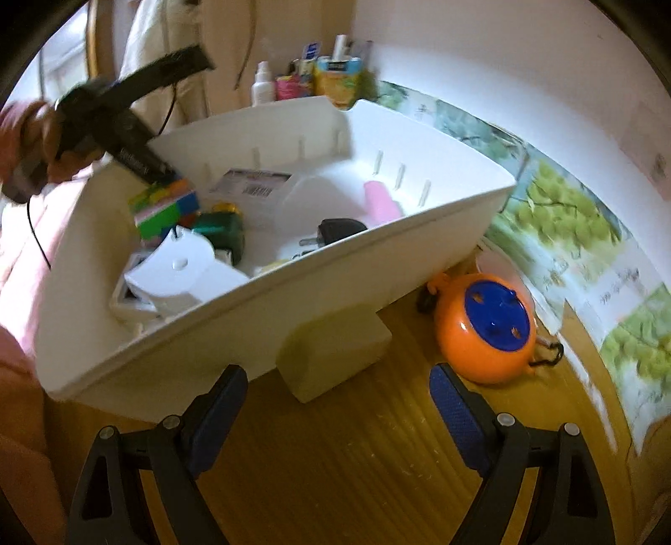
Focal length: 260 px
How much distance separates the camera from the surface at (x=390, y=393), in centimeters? 15 centimeters
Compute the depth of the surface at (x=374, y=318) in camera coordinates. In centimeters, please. 14 centimeters
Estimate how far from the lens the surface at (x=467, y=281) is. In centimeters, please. 16 centimeters
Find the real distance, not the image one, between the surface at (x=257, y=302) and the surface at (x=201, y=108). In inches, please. 21 inches
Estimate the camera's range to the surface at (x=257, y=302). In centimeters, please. 9 centimeters
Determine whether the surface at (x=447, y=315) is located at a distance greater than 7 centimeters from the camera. Yes
